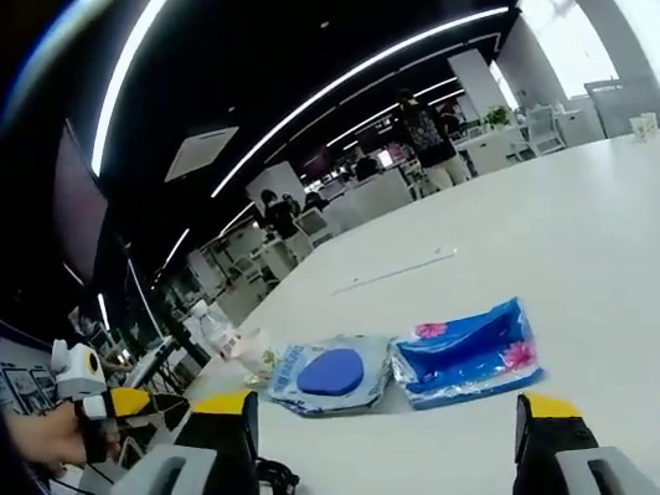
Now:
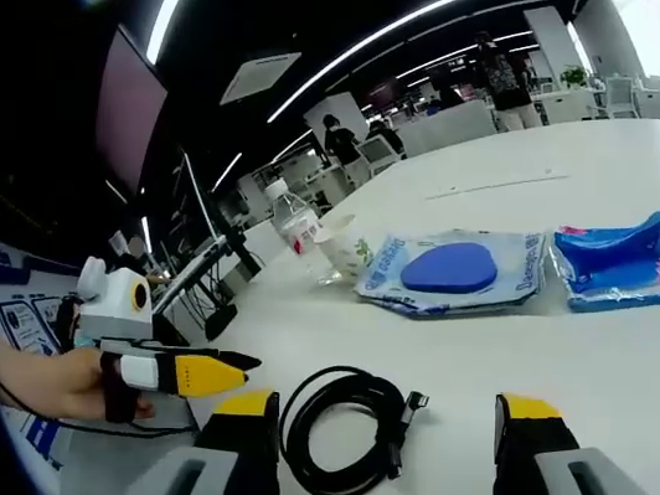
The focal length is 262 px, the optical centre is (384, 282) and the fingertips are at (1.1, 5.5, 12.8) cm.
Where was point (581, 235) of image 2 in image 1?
[436, 332]
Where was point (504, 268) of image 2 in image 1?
[368, 372]
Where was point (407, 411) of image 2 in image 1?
[289, 486]
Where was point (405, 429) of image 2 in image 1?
out of view
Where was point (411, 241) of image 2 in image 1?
[308, 346]
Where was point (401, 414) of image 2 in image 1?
[286, 489]
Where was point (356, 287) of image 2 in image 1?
[268, 389]
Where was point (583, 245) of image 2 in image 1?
[423, 349]
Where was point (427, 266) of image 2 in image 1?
[315, 371]
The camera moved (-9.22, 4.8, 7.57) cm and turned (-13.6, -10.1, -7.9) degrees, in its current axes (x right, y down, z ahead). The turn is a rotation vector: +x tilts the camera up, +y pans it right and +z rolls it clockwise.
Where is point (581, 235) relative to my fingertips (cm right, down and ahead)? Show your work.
Same point in image 1: (436, 332)
Lens distortion: too large to triangulate
Depth: about 18.0 cm
Right of the camera: about 17.4 cm
Down from the camera: about -4.2 cm
From the fingertips = (right, down, depth) - fingertips = (17.4, -4.2, 18.0) - (1.1, 5.5, 12.8) = (16.3, -9.7, 5.2) cm
Between the fingers? no
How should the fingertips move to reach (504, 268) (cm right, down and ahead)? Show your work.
Same point in image 1: (368, 372)
Lens distortion: too large to triangulate
Depth: about 23.6 cm
Right of the camera: about 11.7 cm
Down from the camera: about -1.4 cm
From the fingertips = (right, down, depth) - fingertips = (11.7, -1.4, 23.6) - (1.1, 5.5, 12.8) = (10.6, -6.9, 10.8) cm
Between the fingers? no
